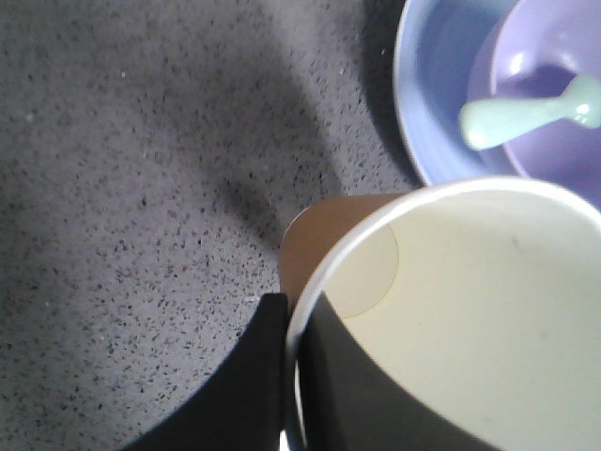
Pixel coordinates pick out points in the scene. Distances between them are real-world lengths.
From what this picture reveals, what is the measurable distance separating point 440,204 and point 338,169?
4.46 inches

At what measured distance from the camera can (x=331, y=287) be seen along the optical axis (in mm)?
209

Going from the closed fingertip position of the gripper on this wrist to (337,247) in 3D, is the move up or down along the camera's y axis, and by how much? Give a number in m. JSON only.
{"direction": "up", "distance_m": 0.021}

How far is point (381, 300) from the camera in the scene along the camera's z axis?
0.209 m

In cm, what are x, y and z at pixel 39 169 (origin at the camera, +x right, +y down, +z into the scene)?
(-12.2, -1.5, 22.7)

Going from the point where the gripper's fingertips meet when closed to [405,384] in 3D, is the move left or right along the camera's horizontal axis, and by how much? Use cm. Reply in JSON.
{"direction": "right", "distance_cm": 3.8}

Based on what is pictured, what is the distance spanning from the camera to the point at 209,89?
0.247 meters

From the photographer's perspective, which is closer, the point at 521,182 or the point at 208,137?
the point at 521,182

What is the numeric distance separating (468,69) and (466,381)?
18.3 cm

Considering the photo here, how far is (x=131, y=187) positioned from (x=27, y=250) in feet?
0.185

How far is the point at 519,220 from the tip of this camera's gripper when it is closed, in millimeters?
68

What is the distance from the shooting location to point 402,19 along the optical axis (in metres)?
0.247

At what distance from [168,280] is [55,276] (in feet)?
0.173

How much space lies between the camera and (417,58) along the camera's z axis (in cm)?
24.8

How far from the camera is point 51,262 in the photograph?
227 millimetres

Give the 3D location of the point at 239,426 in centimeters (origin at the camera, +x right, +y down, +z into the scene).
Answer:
(-0.7, 3.1, 6.4)

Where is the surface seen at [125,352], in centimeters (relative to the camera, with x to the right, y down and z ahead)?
(-8.2, 7.6, 23.3)

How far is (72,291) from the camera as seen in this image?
228mm

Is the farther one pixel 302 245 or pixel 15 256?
pixel 15 256

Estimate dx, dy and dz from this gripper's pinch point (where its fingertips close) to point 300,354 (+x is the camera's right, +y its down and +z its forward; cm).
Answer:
(0.2, 0.3, -1.9)

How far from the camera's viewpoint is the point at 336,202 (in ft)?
0.624

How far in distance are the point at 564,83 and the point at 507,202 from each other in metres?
0.207

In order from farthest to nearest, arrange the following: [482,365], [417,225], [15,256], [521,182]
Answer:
[15,256], [417,225], [482,365], [521,182]

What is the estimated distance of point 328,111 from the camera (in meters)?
0.259

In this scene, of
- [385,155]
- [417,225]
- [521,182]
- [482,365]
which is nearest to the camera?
[521,182]

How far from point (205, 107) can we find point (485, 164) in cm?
15.7

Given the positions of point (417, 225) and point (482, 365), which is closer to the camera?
point (482, 365)
